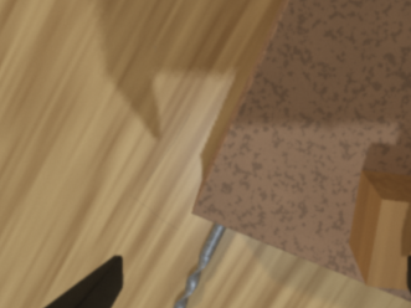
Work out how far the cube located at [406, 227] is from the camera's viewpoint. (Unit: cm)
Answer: 14.9 centimetres
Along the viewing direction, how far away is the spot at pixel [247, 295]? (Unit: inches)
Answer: 9.4 inches
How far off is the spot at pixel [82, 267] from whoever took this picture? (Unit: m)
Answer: 0.242 metres
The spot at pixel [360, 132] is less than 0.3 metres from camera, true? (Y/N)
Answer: Y
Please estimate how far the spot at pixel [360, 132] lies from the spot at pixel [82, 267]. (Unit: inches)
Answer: 5.7 inches
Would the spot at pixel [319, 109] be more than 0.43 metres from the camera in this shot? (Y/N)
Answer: N
